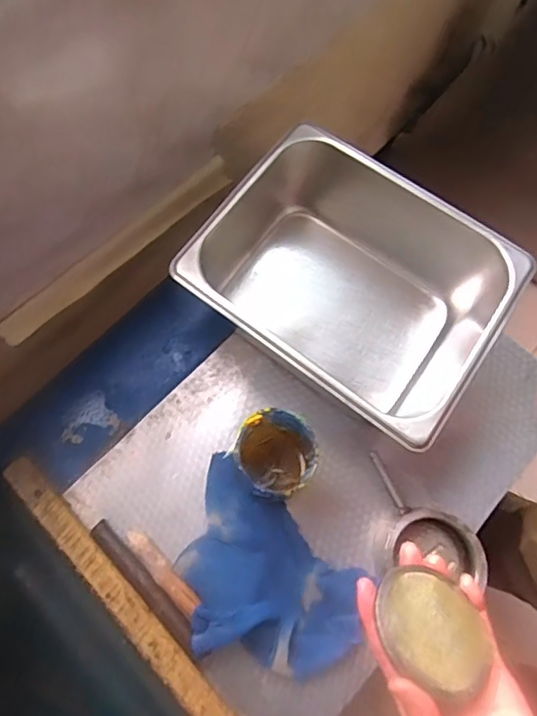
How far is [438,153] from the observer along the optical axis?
135.2cm

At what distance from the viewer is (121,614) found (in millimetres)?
600

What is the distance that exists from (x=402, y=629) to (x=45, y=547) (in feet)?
1.267

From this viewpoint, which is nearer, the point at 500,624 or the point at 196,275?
the point at 196,275

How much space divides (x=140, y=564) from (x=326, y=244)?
0.468 m

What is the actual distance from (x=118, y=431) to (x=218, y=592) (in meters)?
0.213

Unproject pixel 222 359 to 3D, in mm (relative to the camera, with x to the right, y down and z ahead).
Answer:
(-61, -2, 695)

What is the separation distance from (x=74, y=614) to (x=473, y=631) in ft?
1.276

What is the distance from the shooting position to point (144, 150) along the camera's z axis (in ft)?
1.777

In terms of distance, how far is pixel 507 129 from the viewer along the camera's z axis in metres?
1.233

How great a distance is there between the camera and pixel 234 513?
2.115 feet

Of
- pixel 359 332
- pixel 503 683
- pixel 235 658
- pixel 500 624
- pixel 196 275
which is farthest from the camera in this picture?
pixel 500 624

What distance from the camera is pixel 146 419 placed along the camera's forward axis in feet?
2.188

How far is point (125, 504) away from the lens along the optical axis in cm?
65.3

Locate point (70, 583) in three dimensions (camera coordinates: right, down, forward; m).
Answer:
(-0.214, 0.237, 0.592)

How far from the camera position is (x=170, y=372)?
0.700 meters

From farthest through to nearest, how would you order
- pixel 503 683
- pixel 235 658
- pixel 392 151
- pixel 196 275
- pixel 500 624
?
1. pixel 392 151
2. pixel 500 624
3. pixel 235 658
4. pixel 196 275
5. pixel 503 683

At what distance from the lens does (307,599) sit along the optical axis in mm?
627

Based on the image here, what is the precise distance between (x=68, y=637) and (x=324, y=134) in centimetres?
62.0

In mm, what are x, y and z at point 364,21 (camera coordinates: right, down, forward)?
(150, -521, 775)

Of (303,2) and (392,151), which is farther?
(392,151)

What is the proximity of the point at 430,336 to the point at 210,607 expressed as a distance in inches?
16.32

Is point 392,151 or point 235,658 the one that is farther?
point 392,151
